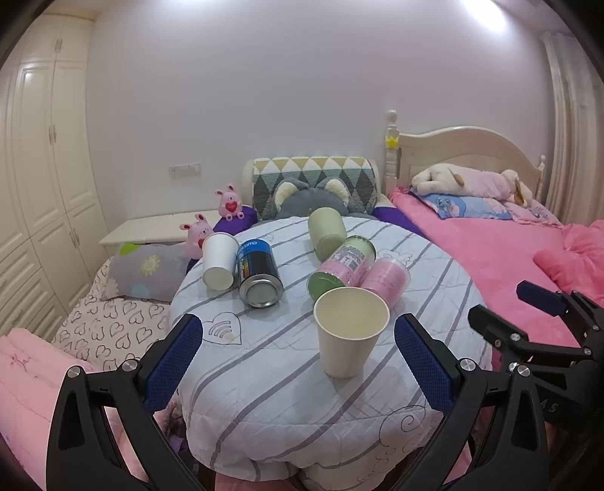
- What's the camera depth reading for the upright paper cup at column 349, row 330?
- The range from the camera to the upright paper cup at column 349, row 330 is 232 millimeters.
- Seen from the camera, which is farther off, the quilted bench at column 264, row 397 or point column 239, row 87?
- Of the quilted bench at column 264, row 397 and point column 239, row 87, the one farther from the camera is point column 239, row 87.
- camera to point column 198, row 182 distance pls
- By my estimate, point column 198, row 182 is 1380 millimeters from the camera.
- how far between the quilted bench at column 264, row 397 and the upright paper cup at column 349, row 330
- Between the quilted bench at column 264, row 397 and the upright paper cup at column 349, row 330, the distance is 117 millimeters.
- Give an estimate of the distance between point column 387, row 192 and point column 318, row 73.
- The direct distance between point column 387, row 192 and point column 318, row 73 works out to 826 millimeters.
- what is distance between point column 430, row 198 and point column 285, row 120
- Measured in 3D, the distance from point column 430, row 198 to point column 285, row 120 is 915 millimeters.
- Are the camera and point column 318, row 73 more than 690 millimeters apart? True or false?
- True
